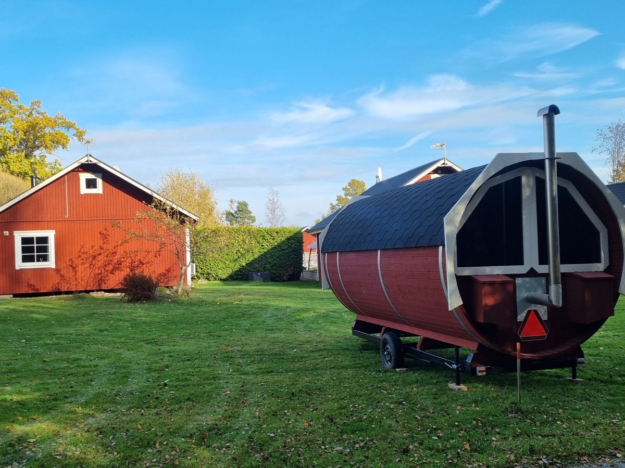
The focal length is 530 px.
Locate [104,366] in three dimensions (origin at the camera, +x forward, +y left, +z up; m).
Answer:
(9.39, 3.71, -2.37)

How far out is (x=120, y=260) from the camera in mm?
23229

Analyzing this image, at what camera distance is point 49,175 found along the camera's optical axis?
43.0 m

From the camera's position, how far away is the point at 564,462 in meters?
5.09

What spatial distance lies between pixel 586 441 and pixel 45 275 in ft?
72.7

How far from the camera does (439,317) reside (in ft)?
23.9

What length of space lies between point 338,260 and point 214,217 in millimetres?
46324

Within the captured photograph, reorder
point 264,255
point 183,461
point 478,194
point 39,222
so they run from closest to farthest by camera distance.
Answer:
1. point 183,461
2. point 478,194
3. point 39,222
4. point 264,255

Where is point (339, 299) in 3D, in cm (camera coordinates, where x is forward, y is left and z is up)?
(1079, -56, -133)

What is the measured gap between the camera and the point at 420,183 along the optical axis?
9.23 m

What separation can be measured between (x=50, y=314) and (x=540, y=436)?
15218mm

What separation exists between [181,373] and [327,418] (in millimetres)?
3424

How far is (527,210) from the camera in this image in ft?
23.3

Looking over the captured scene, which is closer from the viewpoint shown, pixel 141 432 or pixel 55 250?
pixel 141 432

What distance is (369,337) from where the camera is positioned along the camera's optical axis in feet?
32.5

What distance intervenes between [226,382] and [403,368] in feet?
9.45

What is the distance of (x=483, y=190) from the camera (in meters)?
6.96

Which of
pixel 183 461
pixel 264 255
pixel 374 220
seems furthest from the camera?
pixel 264 255

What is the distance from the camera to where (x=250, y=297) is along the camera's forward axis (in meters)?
21.7

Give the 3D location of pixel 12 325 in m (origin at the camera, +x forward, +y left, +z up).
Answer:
(14.33, 8.18, -2.49)

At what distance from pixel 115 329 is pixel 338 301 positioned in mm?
8697

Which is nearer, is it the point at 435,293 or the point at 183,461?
the point at 183,461

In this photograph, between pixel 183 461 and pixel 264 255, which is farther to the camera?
pixel 264 255
